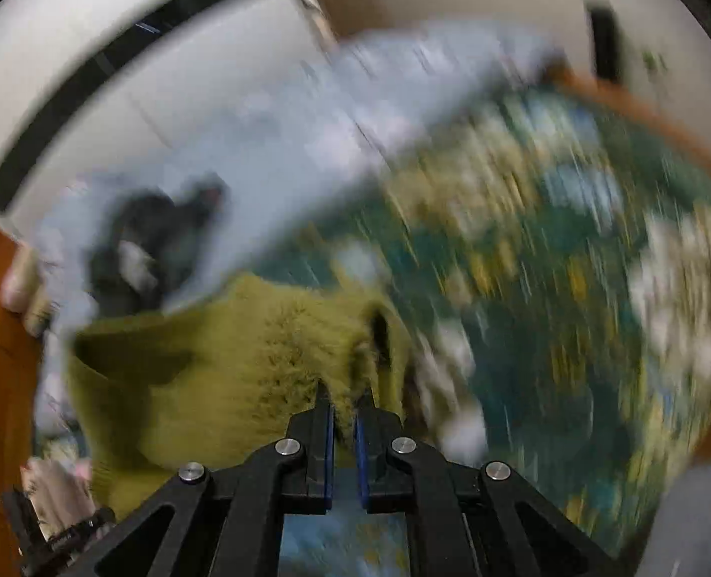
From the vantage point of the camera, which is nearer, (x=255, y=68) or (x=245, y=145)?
(x=245, y=145)

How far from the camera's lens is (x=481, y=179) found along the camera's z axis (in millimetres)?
437

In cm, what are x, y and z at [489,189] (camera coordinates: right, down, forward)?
(20.5, -15.3, 42.2)

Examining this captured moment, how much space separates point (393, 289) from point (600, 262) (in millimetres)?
281

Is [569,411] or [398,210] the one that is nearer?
[569,411]

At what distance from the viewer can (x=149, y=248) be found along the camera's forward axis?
0.444m

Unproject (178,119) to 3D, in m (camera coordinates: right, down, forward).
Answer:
(-0.951, -0.954, 1.296)

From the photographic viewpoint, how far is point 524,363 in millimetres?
278

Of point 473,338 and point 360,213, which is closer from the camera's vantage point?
point 473,338

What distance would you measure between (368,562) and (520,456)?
183 millimetres

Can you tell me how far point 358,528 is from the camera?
24.0 cm

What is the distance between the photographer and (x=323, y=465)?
70mm

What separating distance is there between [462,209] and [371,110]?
0.318 meters

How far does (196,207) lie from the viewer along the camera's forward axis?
51.2 centimetres

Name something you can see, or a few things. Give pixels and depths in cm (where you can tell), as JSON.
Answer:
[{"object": "green flowered bedspread", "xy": [566, 289], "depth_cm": 29.9}, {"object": "garment", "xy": [250, 354]}]

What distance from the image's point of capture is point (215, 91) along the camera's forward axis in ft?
4.309

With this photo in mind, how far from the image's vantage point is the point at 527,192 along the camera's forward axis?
39.3 centimetres

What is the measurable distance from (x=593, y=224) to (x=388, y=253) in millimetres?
304
